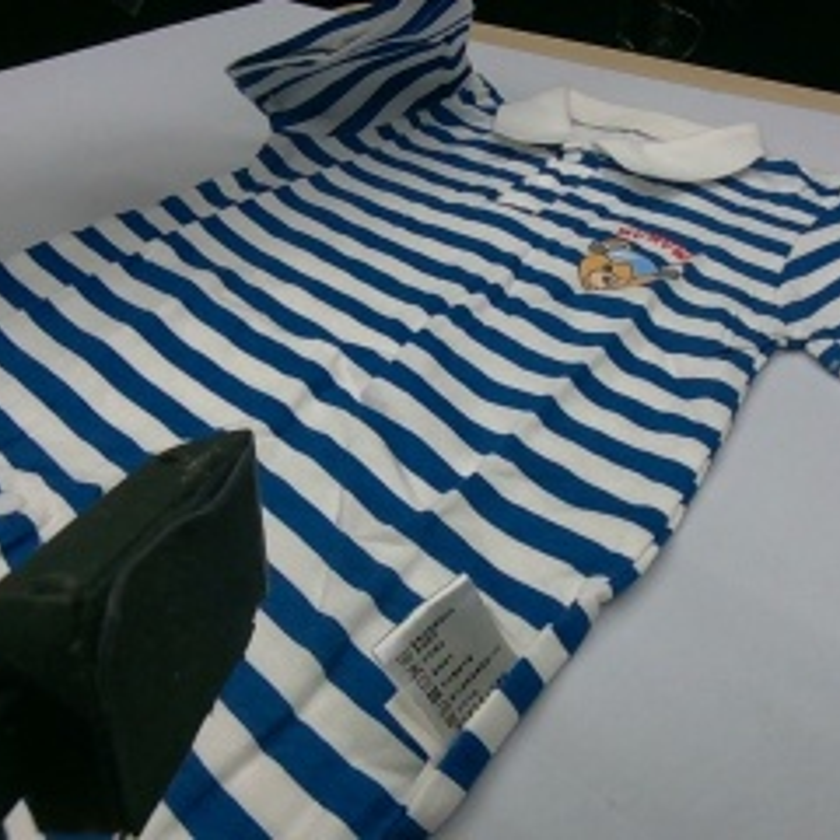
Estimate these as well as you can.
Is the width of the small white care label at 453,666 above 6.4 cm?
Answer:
no
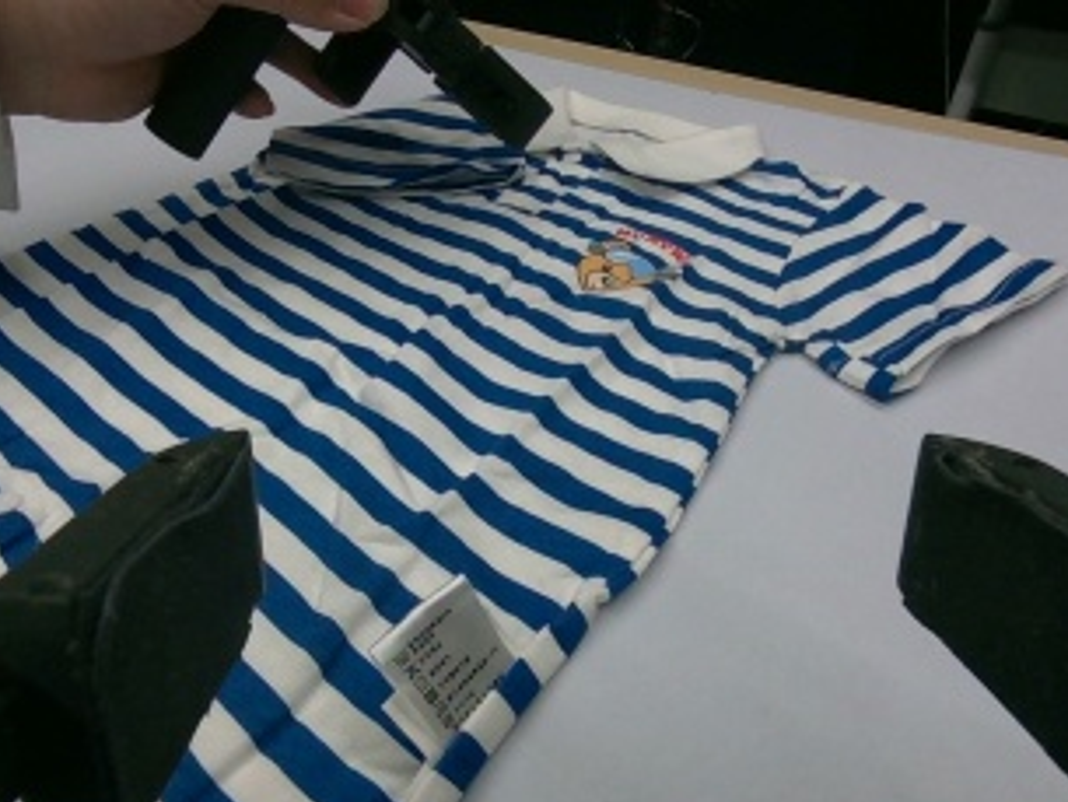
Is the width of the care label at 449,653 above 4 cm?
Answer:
no
